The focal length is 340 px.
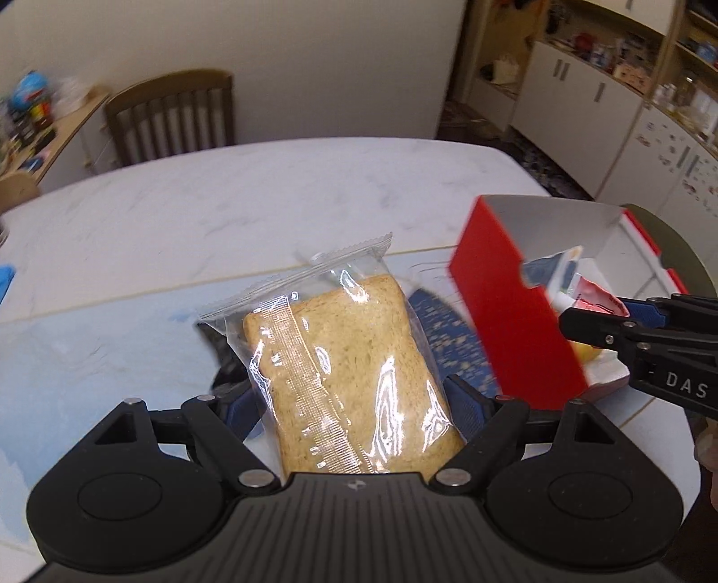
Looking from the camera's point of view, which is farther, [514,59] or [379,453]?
[514,59]

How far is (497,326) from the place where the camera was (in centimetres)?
29.4

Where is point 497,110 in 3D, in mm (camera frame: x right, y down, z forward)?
(1176, -1570, 2309)

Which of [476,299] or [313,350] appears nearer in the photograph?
[313,350]

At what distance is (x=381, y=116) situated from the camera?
119.8cm

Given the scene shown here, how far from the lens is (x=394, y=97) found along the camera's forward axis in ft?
3.758

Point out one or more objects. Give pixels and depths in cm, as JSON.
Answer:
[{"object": "marble table", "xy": [269, 193], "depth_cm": 44.0}, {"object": "box", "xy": [507, 305], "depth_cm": 27.6}, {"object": "tube", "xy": [593, 298], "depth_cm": 17.5}]

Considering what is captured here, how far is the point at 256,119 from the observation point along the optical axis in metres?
1.052

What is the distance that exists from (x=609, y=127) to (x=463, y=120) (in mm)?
1331

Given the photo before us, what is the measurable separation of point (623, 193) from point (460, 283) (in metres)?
1.922

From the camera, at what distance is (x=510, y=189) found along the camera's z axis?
52.0cm

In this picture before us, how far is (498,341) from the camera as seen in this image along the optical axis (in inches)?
11.60

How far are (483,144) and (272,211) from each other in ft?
8.048

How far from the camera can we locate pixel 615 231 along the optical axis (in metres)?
0.377

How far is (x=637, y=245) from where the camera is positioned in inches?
13.37

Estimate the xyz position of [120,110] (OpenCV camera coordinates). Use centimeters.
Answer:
(-75.5, -60.5, 74.7)

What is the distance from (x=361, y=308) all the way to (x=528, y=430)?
0.313ft

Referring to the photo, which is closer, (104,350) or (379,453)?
(379,453)
